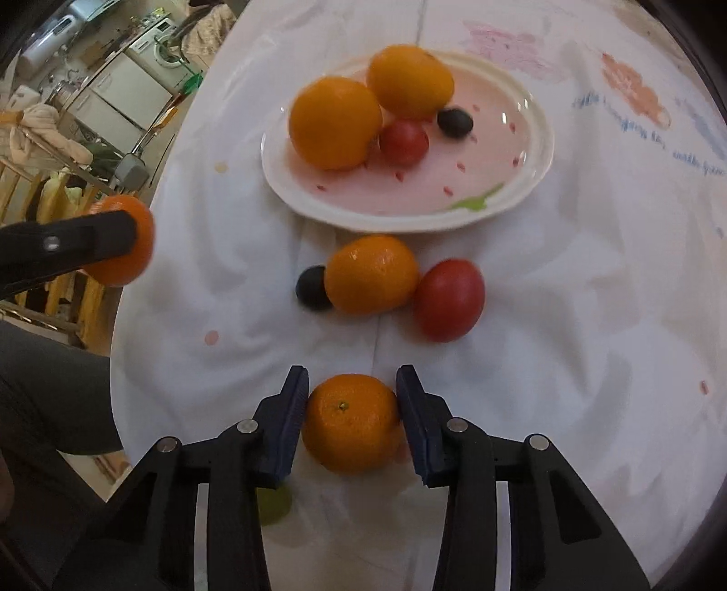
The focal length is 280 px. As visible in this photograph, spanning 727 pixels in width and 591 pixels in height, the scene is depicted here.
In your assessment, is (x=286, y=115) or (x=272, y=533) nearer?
(x=272, y=533)

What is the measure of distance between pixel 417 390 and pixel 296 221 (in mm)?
119

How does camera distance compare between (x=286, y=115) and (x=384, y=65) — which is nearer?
(x=384, y=65)

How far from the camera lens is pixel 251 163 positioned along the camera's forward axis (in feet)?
0.590

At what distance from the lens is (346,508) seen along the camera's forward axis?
0.107 meters

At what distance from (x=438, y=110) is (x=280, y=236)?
137 millimetres

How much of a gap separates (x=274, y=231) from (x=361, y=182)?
6.3 centimetres

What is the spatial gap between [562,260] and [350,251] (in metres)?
0.110

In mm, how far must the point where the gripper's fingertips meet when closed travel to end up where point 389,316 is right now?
35

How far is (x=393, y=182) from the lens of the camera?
0.532 ft

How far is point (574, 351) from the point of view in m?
0.102

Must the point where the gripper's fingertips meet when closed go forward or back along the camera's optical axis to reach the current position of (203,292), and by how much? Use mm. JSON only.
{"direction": "forward", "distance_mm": 34}

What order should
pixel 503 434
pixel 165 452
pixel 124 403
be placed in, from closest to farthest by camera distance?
1. pixel 165 452
2. pixel 503 434
3. pixel 124 403

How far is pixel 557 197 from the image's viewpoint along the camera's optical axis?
125 mm

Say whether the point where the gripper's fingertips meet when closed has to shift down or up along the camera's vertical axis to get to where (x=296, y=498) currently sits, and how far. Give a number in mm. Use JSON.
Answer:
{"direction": "down", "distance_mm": 63}

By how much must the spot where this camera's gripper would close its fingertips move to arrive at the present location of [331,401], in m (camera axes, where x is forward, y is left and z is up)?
(-0.022, 0.010, -0.003)

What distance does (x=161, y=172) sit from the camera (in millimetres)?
1203

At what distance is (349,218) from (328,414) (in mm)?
92

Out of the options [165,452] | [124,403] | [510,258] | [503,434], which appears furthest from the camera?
[124,403]

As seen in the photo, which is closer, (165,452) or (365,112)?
(165,452)

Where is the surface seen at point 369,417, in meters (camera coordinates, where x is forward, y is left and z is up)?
(0.102, -0.006, -0.044)

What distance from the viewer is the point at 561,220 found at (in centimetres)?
12.1

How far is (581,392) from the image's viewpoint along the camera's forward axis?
95 mm

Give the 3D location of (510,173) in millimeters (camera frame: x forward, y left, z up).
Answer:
(130, -90, 73)

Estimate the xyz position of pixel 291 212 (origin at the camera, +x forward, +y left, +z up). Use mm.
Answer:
(166, 38, 56)

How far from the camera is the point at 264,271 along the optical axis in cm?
16.0

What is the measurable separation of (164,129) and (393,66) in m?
2.250
